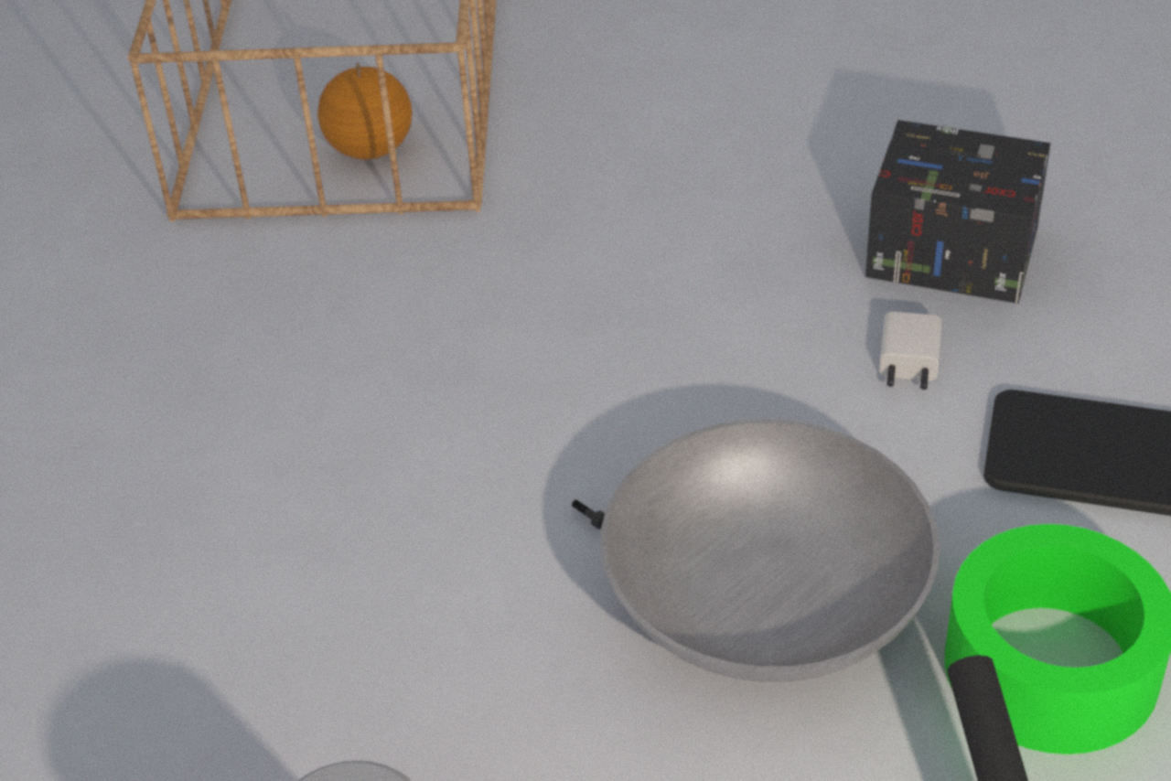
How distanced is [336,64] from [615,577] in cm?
56.5

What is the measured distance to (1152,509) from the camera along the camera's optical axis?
101.8 cm

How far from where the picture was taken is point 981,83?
1.317 meters

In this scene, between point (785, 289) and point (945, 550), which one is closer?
point (945, 550)

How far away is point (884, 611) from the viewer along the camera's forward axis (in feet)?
3.156

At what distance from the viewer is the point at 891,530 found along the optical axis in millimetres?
991

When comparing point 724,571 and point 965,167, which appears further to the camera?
point 965,167

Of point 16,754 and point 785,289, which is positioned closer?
point 16,754

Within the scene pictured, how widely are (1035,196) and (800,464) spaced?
0.767 feet

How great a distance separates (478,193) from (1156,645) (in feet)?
1.783

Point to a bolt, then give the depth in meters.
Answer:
(590,513), 1.031 meters

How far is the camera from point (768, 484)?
102.7 centimetres

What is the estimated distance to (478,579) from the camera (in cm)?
101.0

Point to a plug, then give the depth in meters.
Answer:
[910,347], 1.098 meters

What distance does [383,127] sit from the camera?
1.250m

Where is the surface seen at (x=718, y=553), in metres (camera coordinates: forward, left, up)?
(1.010, -0.071, -0.087)

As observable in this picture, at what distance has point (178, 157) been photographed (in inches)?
50.00

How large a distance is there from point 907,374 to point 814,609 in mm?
187

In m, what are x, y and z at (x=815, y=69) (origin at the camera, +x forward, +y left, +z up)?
(1.338, -0.162, 0.226)
